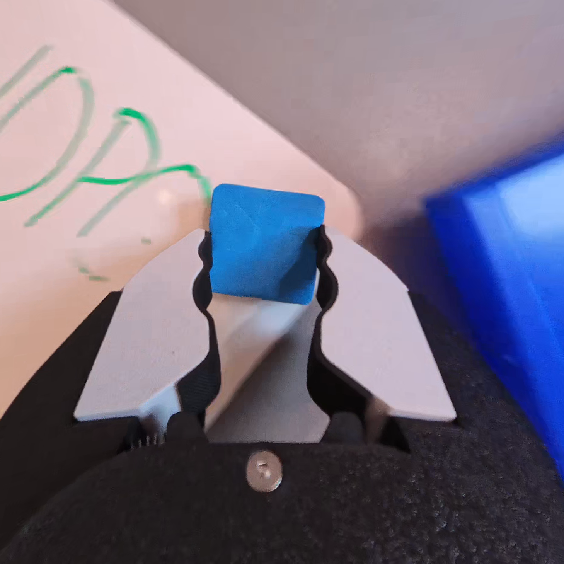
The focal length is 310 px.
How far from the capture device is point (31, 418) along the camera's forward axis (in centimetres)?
6.0

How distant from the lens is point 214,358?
75mm

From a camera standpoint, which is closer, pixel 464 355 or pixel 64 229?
pixel 464 355

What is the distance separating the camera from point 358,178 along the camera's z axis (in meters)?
0.154

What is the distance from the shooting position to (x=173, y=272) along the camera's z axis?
9.8cm

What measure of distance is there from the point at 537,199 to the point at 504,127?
0.039 m

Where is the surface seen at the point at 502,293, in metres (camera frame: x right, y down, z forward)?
(0.077, 0.003, 0.116)

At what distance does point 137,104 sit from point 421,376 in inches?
6.60

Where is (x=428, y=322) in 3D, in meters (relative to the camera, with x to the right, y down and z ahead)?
(0.038, 0.010, 0.086)

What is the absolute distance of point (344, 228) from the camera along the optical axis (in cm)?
15.8

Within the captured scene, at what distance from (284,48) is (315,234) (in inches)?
3.76

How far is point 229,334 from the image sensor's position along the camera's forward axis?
0.165 meters

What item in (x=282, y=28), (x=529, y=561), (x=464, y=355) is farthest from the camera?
(x=282, y=28)

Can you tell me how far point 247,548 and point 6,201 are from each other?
0.625ft

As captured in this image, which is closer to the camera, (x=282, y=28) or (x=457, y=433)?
(x=457, y=433)

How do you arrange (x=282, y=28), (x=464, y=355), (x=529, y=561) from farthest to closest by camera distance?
(x=282, y=28), (x=464, y=355), (x=529, y=561)

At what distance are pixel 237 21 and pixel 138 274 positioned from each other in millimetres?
136

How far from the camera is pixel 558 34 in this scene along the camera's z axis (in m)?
0.146

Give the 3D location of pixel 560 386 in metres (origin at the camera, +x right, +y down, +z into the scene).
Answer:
(0.097, 0.035, 0.120)

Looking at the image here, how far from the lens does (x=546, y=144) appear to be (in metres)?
0.155

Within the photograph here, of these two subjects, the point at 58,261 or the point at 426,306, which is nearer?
the point at 426,306

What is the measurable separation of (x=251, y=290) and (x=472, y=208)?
0.297 feet

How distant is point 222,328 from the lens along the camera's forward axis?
0.540 ft
